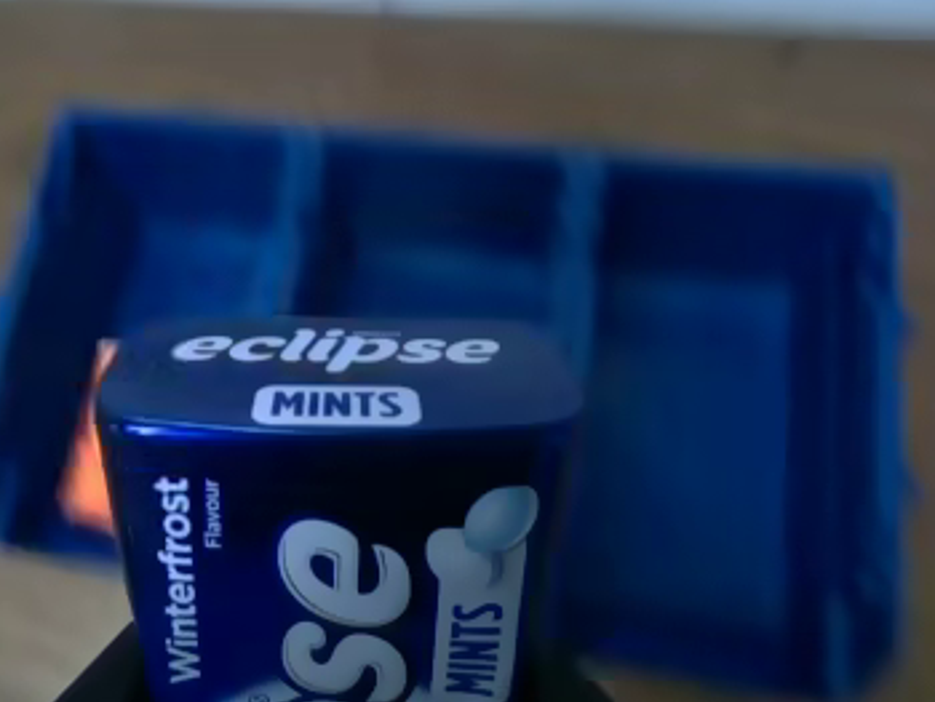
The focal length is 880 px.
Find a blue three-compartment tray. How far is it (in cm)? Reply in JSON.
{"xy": [719, 404], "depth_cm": 34.1}
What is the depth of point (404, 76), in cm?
42.1
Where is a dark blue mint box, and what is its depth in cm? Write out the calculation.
Position in the image: (337, 577)
Edge pixels: (126, 573), (546, 573)
Size in the image = 546 - 126 = 420 px
True size ≈ 3.2 cm
Depth = focal length × true size / size in the image = 880 × 3.2 / 420 = 6.7 cm
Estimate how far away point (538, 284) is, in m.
0.367
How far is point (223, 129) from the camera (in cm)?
32.4
